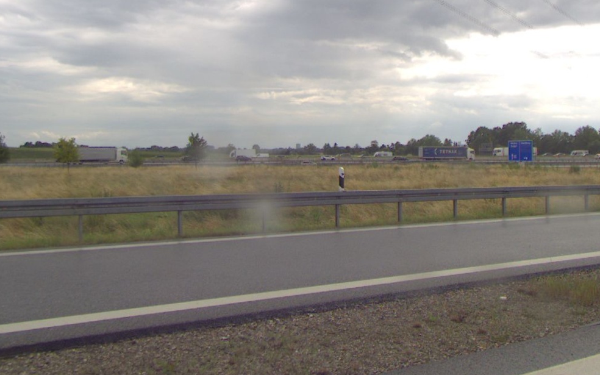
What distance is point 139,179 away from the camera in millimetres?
50152

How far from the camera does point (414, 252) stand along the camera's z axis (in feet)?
29.9

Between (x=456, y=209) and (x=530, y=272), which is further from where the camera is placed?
(x=456, y=209)

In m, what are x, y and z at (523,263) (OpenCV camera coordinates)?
(2.97, 0.96, 8.17)

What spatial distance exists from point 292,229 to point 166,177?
40.6m

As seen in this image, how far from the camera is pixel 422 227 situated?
42.3ft

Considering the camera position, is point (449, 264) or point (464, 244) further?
point (464, 244)

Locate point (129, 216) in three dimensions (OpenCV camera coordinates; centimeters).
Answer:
(-719, 115, 2521)

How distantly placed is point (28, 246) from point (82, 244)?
840 millimetres

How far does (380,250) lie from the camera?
9.24 metres

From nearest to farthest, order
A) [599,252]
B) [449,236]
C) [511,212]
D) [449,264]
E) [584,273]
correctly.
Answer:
[584,273] < [449,264] < [599,252] < [449,236] < [511,212]

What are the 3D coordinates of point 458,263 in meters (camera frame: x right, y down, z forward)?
(2.06, 0.94, 7.98)

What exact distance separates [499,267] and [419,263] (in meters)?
1.03

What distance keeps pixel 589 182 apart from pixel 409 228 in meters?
10.2

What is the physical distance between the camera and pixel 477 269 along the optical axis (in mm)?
8014

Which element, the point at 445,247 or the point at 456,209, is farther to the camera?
the point at 456,209

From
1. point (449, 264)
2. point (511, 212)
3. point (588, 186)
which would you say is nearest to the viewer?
point (449, 264)

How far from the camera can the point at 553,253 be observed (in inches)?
347

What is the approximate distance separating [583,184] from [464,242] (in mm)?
11788

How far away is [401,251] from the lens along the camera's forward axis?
9.17 m

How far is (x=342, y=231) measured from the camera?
11.9 metres

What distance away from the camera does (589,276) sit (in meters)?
7.20

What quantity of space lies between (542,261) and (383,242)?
2.53 metres
